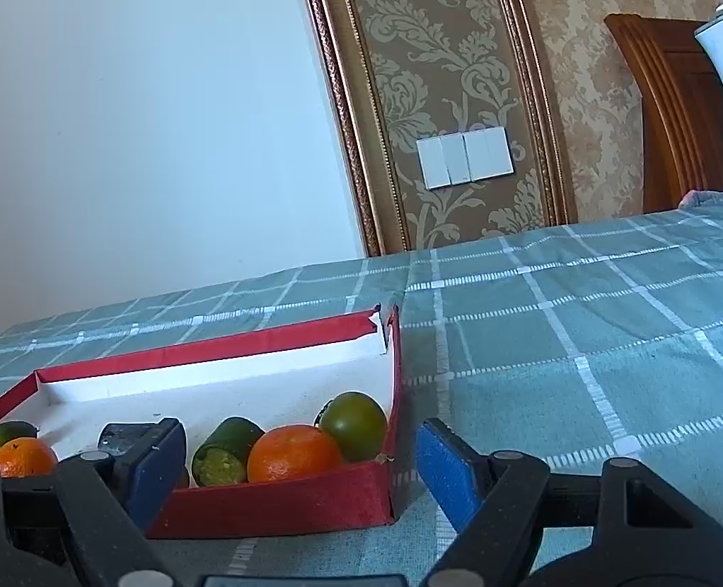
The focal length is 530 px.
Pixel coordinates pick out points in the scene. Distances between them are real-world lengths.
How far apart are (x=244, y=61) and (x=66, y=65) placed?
14.03 inches

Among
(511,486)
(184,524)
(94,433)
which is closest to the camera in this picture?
(511,486)

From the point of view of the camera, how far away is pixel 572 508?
0.085 meters

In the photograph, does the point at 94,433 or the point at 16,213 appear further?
the point at 16,213

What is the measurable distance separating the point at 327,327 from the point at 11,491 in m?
0.315

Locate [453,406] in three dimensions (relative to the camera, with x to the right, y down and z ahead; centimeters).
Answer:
(5.4, 6.5, 30.0)

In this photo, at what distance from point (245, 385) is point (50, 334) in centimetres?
47.5

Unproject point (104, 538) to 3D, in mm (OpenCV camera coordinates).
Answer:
(-34, 34, 60)

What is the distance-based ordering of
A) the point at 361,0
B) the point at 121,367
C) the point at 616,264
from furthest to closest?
the point at 361,0, the point at 616,264, the point at 121,367

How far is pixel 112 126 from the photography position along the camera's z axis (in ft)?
2.905

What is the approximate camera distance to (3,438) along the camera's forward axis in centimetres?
29.6

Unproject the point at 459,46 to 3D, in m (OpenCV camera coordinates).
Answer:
(0.186, -0.445, 0.876)

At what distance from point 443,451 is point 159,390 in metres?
0.336

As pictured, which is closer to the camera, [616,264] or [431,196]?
[616,264]

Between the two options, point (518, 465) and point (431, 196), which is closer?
point (518, 465)

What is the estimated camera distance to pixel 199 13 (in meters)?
0.865

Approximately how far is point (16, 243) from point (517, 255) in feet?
3.031

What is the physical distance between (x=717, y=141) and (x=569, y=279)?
0.800m

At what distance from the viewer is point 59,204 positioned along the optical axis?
899 millimetres

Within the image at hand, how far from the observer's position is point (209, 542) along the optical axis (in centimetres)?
21.5

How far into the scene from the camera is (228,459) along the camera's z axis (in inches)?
9.54

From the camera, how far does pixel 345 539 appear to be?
20.8 centimetres

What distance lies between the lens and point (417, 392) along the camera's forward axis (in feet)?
1.066
